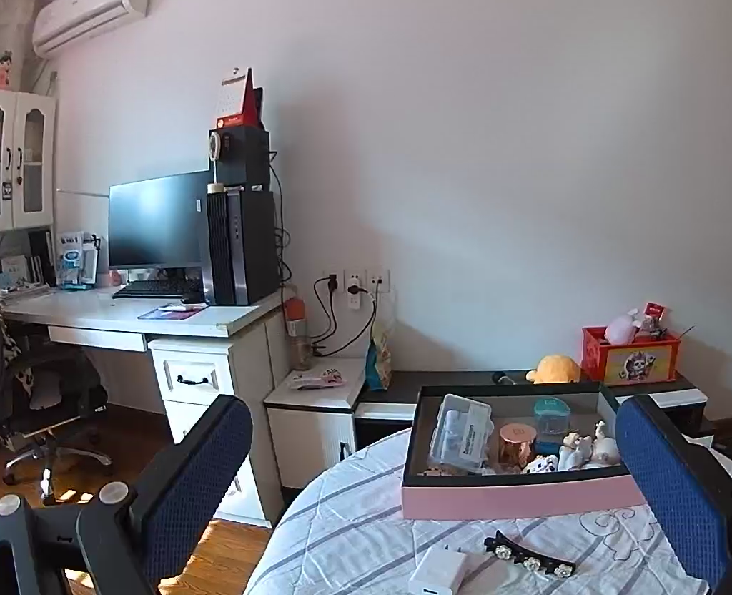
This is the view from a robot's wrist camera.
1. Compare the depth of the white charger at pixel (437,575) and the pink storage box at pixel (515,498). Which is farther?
the pink storage box
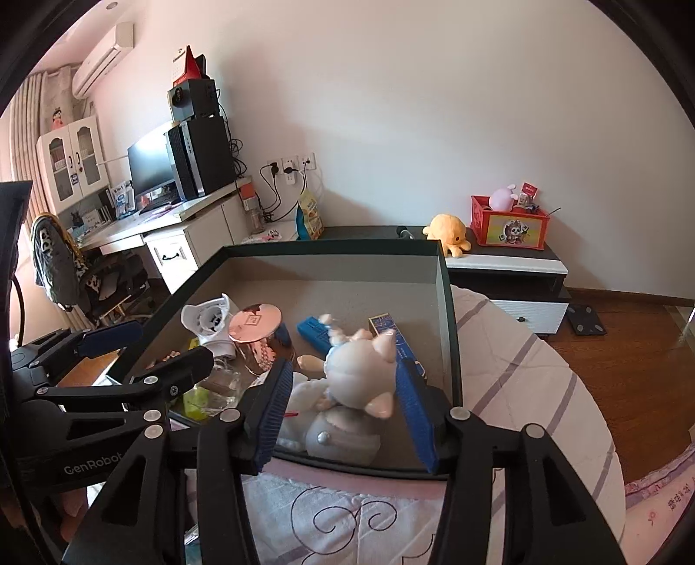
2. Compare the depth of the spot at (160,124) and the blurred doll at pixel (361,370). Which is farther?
the spot at (160,124)
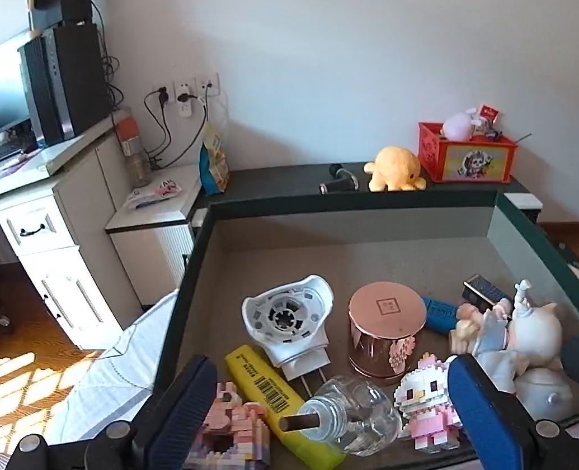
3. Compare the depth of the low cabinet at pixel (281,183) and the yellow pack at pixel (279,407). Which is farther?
the low cabinet
